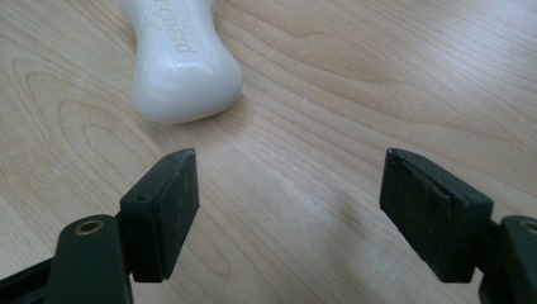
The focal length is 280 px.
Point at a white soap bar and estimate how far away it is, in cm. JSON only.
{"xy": [186, 79], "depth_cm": 11.8}
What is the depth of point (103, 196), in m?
0.13
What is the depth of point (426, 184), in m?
0.07
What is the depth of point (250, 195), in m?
0.13
